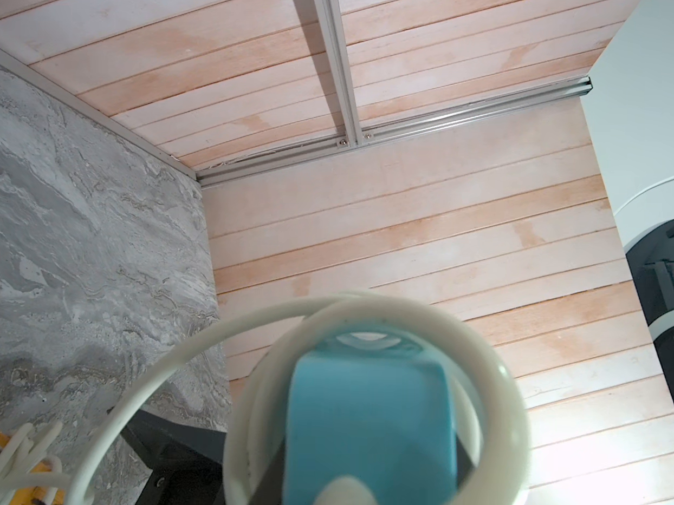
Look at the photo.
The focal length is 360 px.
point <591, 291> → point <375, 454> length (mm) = 894
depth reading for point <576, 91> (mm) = 771
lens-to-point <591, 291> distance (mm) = 764
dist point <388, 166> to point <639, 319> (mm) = 643
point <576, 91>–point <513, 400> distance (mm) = 946
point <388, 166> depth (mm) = 844
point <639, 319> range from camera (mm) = 743
